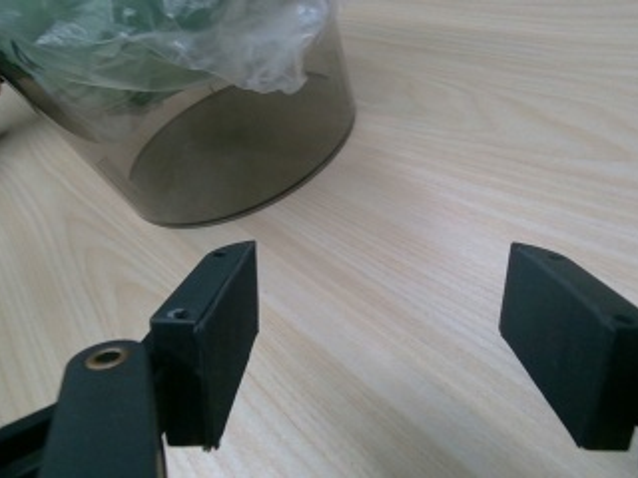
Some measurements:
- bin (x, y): x=234, y=150
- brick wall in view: 0
